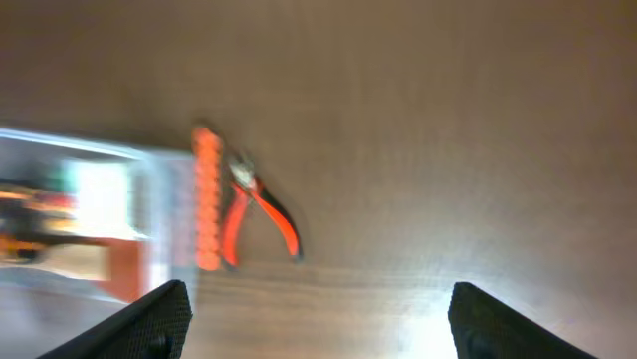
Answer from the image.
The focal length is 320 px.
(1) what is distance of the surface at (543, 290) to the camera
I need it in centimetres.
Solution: Approximately 29.2 centimetres.
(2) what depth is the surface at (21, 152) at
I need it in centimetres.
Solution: 30.2 centimetres from the camera.
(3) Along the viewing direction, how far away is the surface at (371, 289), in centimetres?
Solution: Depth: 30.2 centimetres.
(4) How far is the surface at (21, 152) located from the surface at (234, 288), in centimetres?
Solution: approx 23.9 centimetres
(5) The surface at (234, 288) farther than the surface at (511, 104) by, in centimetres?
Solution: Something like 4.2 centimetres.
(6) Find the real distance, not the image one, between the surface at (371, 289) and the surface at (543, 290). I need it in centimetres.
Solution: They're about 15.6 centimetres apart.
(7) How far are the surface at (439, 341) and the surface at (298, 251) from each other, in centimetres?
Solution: Roughly 16.1 centimetres in a straight line.
